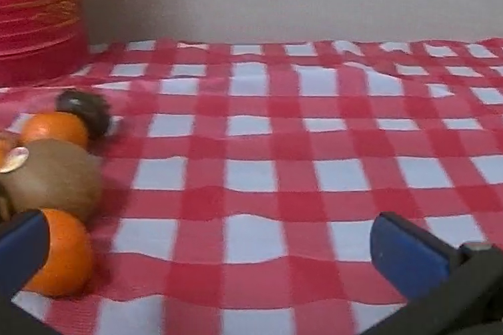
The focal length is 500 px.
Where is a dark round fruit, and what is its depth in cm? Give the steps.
Position in the image: (89, 107)
Edges: (65, 91), (109, 127)
Size in pixels = sqrt((109 - 65)^2 + (127 - 91)^2) = 57 px
True size: about 4.0 cm
Distance = focal length * true size / size in pixels = 500 * 4.0 / 57 = 35.1 cm
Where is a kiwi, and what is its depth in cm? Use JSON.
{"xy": [45, 173], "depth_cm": 23.9}
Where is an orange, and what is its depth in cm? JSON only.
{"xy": [67, 269], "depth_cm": 19.8}
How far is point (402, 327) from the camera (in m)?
0.06
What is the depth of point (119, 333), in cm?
19.0
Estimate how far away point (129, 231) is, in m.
0.25
